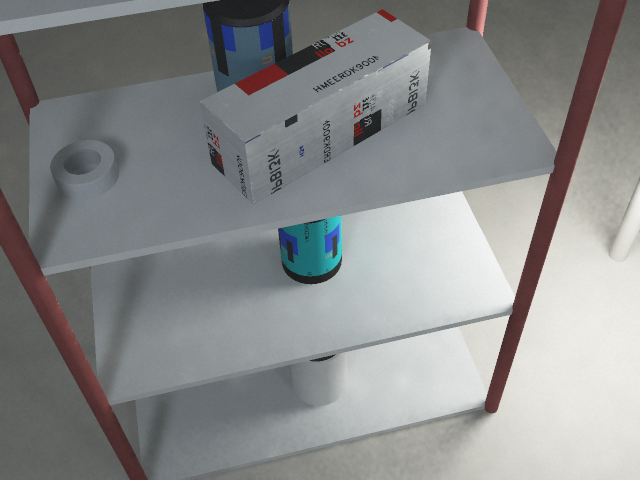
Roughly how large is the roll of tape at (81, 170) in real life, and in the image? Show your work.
Actual span ≈ 5.3 cm
Opposite edges: (54, 179), (115, 159)
Apparent span = √((115 − 54)² + (179 − 159)²) = 64 px
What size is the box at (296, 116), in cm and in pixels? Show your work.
Actual span ≈ 21.4 cm
Opposite edges: (211, 160), (430, 49)
Apparent span = √((430 − 211)² + (160 − 49)²) = 246 px
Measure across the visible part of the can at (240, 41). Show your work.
Actual span ≈ 7.1 cm
Opposite edges: (210, 47), (291, 33)
Apparent span = √((291 − 210)² + (47 − 33)²) = 82 px
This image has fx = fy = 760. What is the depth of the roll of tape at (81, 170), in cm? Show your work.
Distance = focal length × actual span / apparent span = 760 × 5.3 / 64 = 62.9 cm
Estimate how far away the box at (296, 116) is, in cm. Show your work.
Distance = focal length × actual span / apparent span = 760 × 21.4 / 246 = 66.1 cm
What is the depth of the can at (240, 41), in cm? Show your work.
Distance = focal length × actual span / apparent span = 760 × 7.1 / 82 = 65.8 cm
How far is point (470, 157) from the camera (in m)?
0.671
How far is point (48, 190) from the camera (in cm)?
66.0
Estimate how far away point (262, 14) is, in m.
0.630
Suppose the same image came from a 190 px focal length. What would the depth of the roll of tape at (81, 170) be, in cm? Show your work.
Distance = focal length × actual span / apparent span = 190 × 5.3 / 64 = 15.7 cm
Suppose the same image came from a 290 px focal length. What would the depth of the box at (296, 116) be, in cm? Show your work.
Distance = focal length × actual span / apparent span = 290 × 21.4 / 246 = 25.2 cm
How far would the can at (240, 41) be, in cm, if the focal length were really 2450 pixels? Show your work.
Distance = focal length × actual span / apparent span = 2450 × 7.1 / 82 = 212.1 cm
